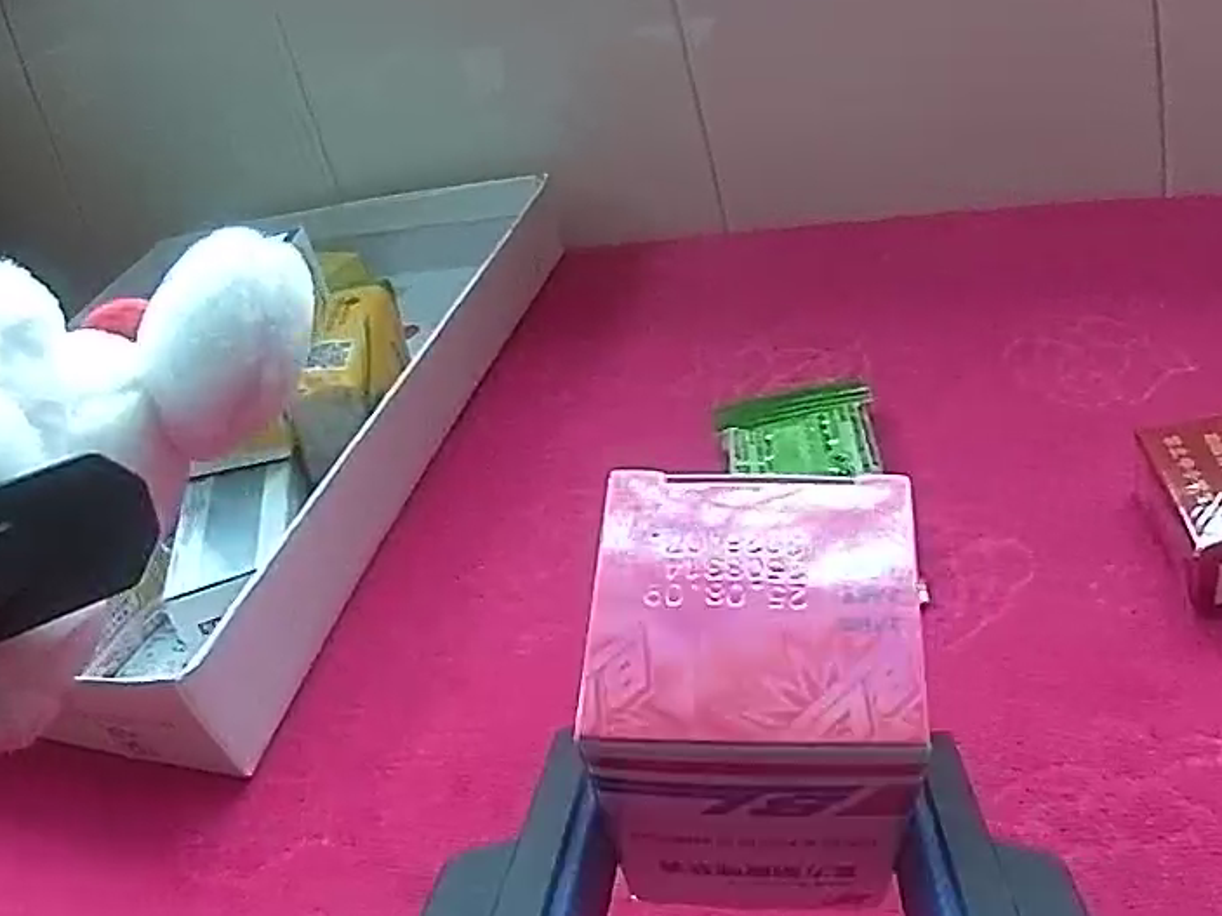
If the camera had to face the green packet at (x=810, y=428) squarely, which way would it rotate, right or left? Right.
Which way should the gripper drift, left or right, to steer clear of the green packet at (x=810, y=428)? Left.
